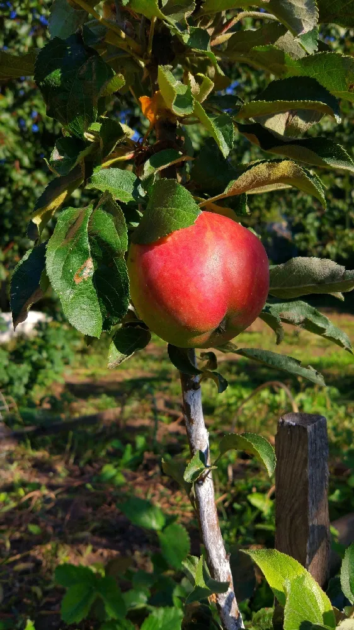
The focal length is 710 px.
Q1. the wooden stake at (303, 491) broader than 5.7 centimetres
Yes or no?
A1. No

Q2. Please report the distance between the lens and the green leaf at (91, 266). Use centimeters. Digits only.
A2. 38.6

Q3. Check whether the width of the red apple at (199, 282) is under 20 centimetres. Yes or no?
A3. Yes

